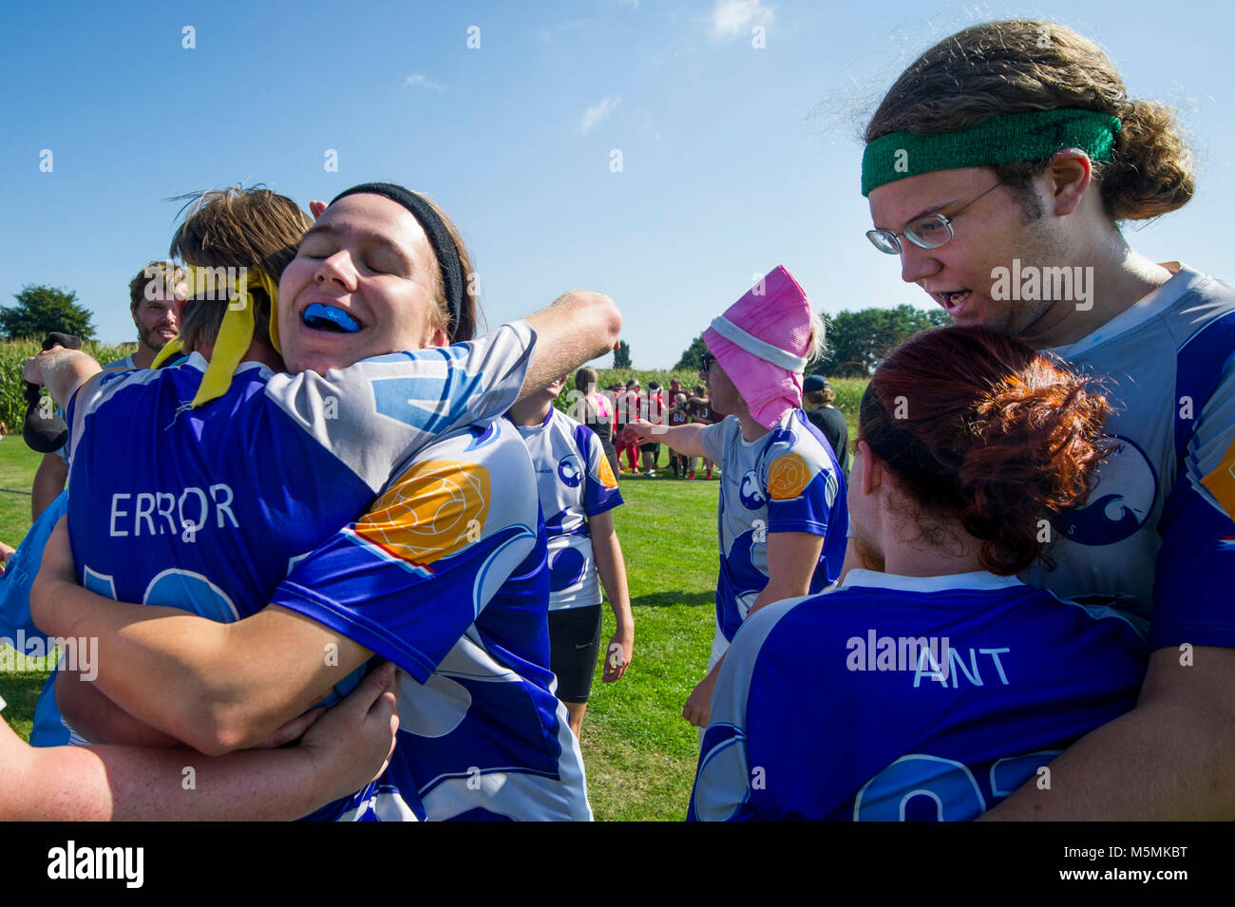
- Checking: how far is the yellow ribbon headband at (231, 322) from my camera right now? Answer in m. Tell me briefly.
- Looks like 0.734 m.
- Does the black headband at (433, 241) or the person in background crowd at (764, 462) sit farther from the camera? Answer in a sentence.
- The person in background crowd is farther.
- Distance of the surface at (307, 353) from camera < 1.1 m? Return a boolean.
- true
